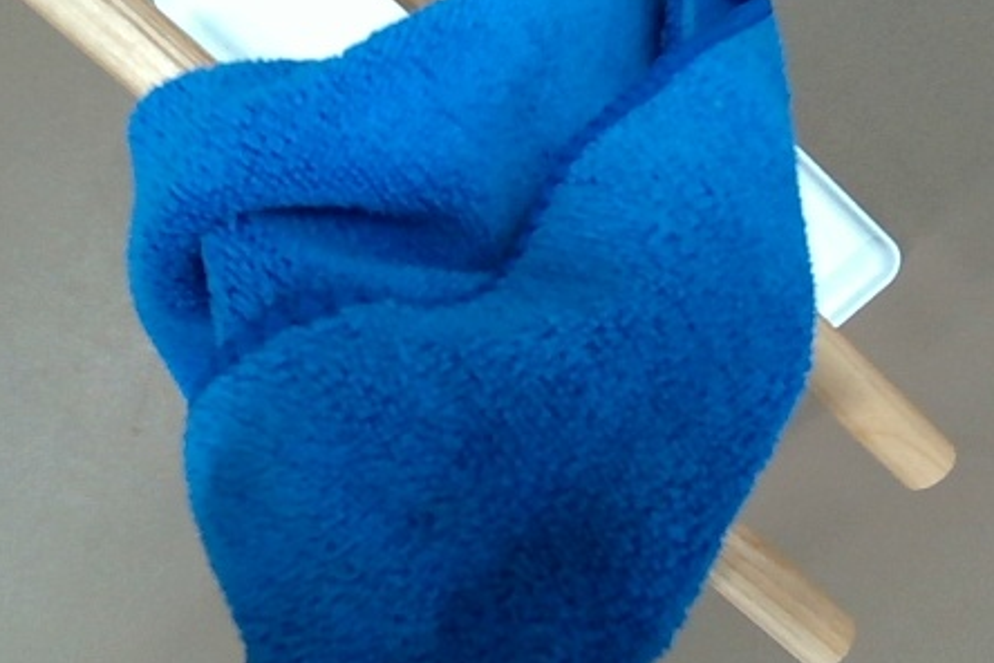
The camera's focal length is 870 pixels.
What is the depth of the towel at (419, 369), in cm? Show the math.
True span ≈ 8.4 cm
Edge pixels: (185, 419), (812, 287)
Apparent span = √((812 - 185)² + (419 - 287)²) = 641 px
Distance = focal length · true span / apparent span = 870 · 8.4 / 641 = 11.4 cm
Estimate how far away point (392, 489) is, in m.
0.106
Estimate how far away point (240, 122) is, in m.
0.114
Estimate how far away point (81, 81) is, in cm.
29.8
